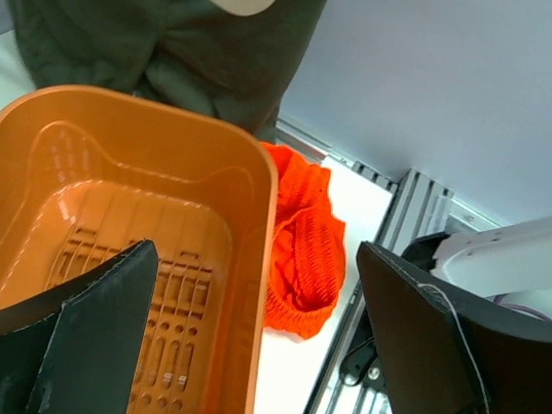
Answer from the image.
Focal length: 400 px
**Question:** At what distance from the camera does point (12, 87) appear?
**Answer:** ~594 millimeters

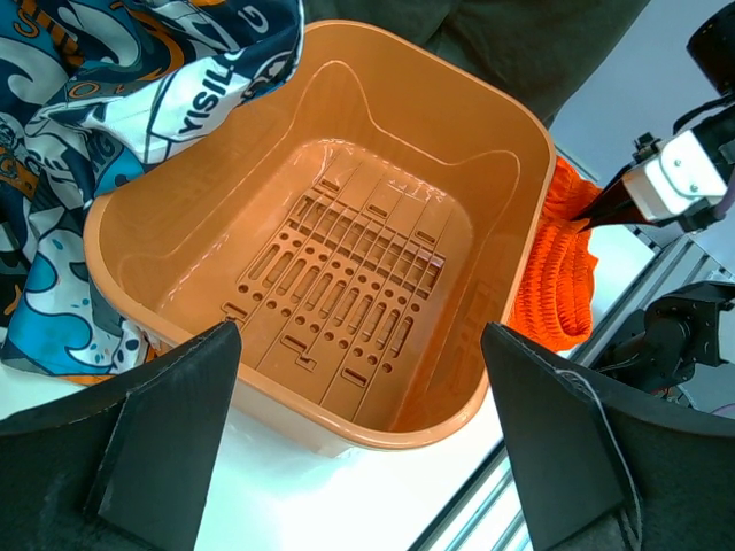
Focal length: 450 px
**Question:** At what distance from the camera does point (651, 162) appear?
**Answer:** ~314 millimeters

